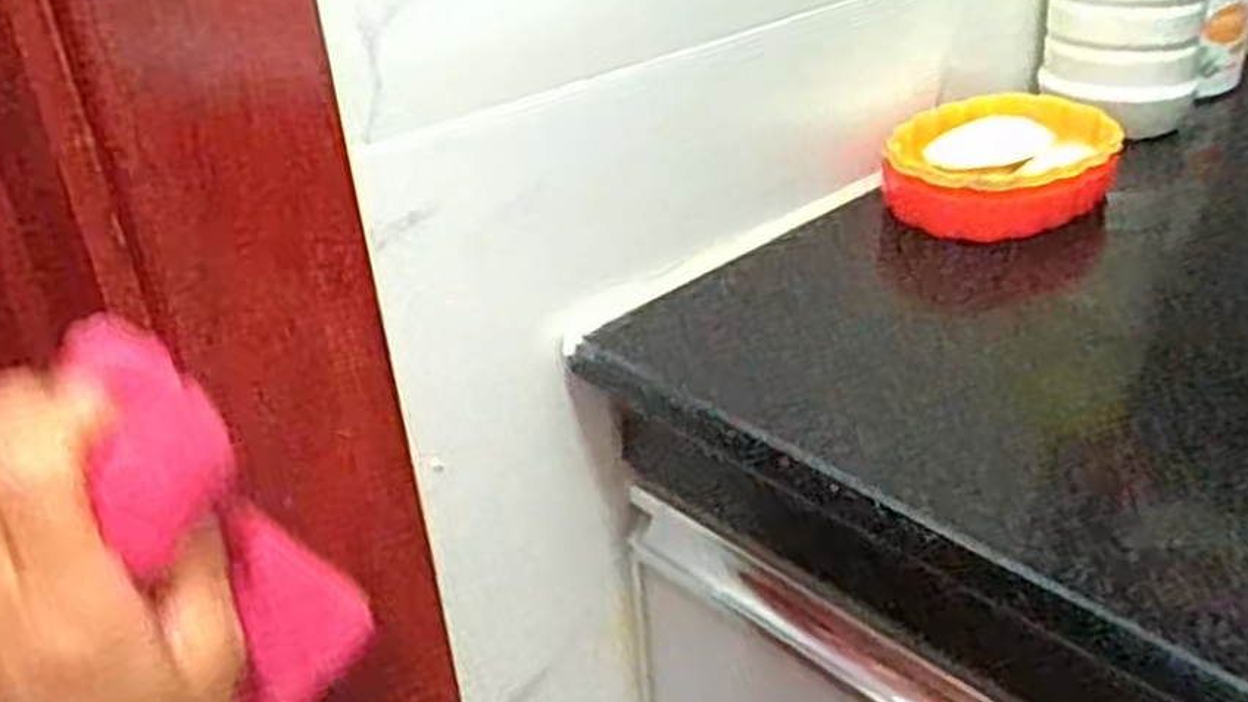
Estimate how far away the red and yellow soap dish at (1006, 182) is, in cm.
51.1
